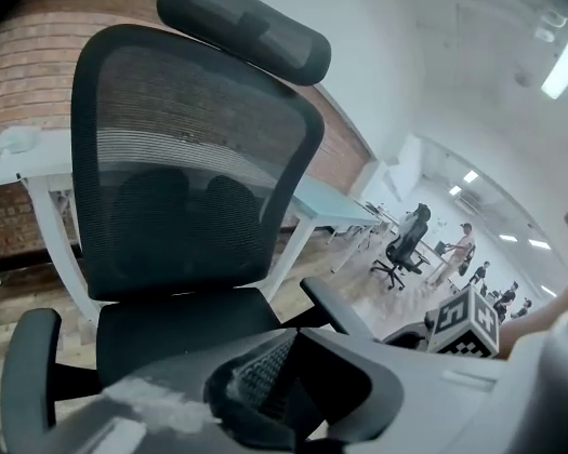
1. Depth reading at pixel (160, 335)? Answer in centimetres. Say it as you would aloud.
Twenty-seven centimetres
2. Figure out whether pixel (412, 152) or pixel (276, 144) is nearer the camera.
Pixel (276, 144)
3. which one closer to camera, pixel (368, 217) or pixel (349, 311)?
Pixel (349, 311)
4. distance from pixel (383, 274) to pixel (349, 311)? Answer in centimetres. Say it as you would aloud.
Two hundred fifty-two centimetres
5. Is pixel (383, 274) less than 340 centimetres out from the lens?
Yes
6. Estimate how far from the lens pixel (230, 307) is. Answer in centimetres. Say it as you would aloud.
Forty-two centimetres
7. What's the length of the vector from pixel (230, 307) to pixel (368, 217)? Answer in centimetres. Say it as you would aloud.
One hundred nine centimetres
